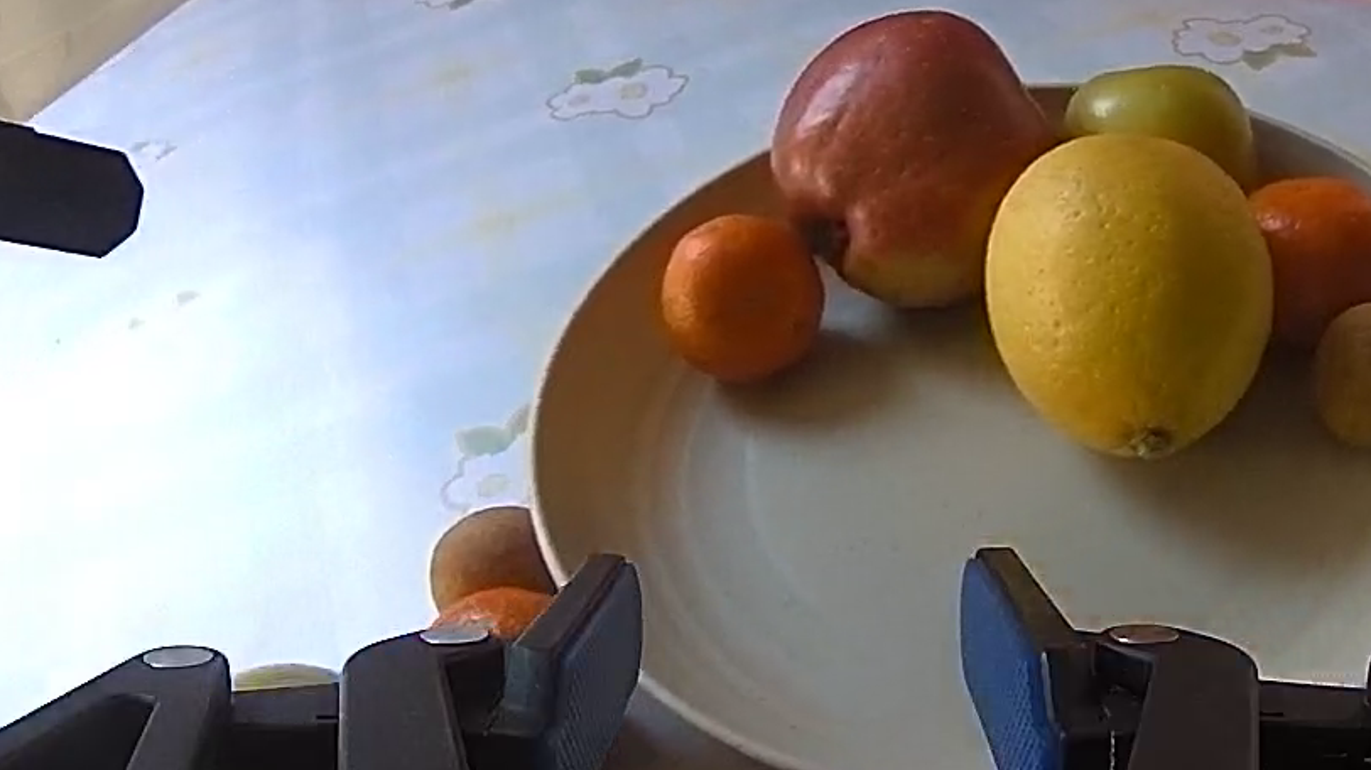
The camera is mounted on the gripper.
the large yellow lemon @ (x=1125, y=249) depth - 21.7 cm.
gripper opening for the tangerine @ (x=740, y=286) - 3.5 cm.
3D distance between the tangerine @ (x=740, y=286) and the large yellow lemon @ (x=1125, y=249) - 8.6 cm.
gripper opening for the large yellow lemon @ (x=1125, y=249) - 5.3 cm.
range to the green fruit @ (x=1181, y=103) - 26.4 cm.
